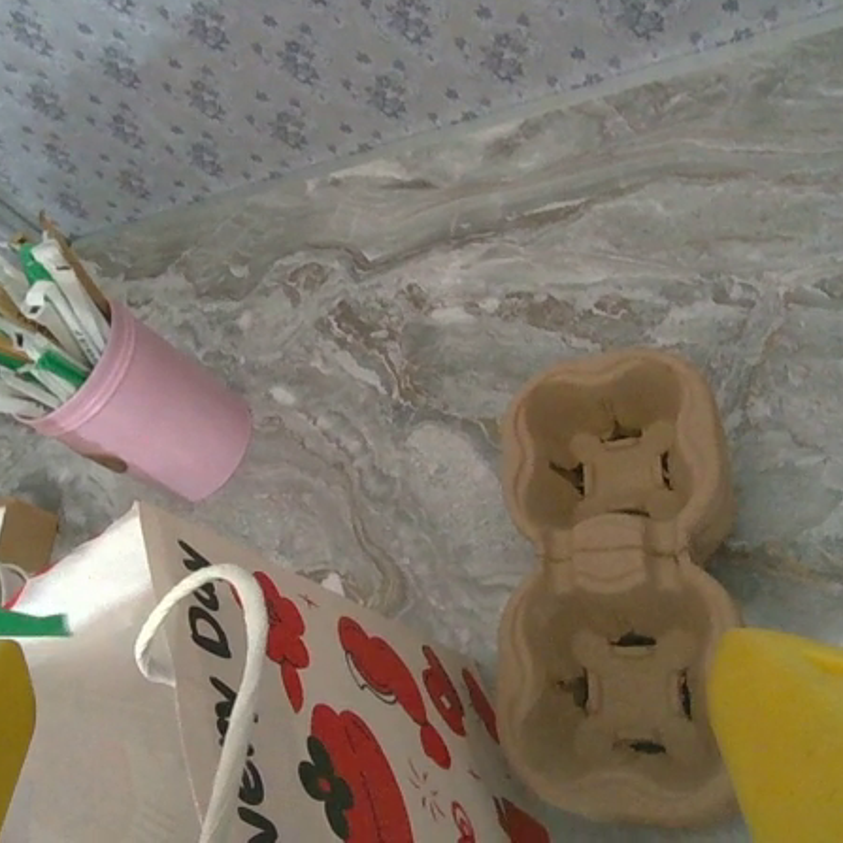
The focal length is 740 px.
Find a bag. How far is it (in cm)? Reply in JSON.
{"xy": [378, 730], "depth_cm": 27.2}
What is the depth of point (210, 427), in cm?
57.9
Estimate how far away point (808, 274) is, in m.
0.438
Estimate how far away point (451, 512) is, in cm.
48.4
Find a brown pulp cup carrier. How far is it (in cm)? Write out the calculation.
Pixel: (615, 578)
Edge pixels: (521, 585), (725, 589)
Size in pixels = √((725 − 521)² + (589 − 585)²) = 204 px
Actual size ≈ 8.8 cm
Distance = focal length × actual size ÷ size in pixels = 740 × 8.8 ÷ 204 = 31.9 cm
